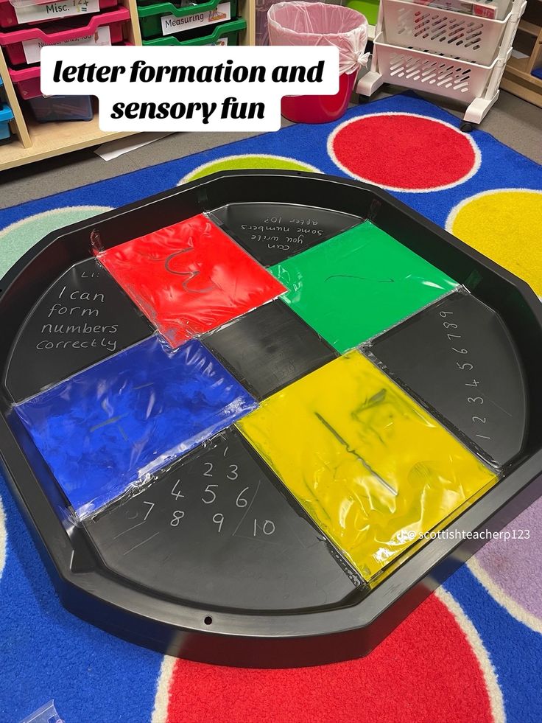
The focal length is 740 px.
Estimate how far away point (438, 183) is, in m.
1.693
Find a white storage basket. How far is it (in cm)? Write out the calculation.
Position in the image: (431, 72)
Endpoints: (378, 57), (486, 85)
Size in pixels = sqrt((486 - 378)^2 + (85 - 57)^2) = 112 px
True size: about 28.4 cm
Depth = focal length * true size / size in pixels = 740 * 28.4 / 112 = 187.6 cm
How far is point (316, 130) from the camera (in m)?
1.869
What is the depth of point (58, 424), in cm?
116.4
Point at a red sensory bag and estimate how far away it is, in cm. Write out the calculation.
Position in the image: (189, 278)
Endpoints: (99, 260), (282, 292)
Size in pixels = sqrt((282 - 99)^2 + (292 - 260)^2) = 186 px
True size: about 33.9 cm
Depth = focal length * true size / size in pixels = 740 * 33.9 / 186 = 134.9 cm
